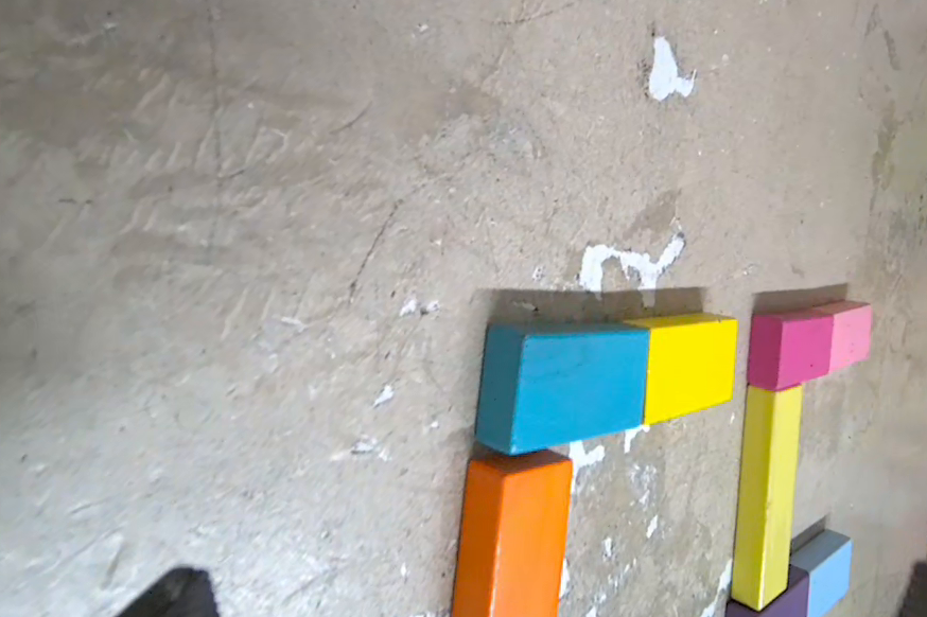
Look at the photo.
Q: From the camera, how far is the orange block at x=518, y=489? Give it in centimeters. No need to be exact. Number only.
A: 19
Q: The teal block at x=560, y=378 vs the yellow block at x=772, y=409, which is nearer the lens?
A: teal block
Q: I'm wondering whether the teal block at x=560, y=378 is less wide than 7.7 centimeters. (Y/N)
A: Y.
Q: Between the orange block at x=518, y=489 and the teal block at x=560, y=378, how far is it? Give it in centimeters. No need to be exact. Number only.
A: 3
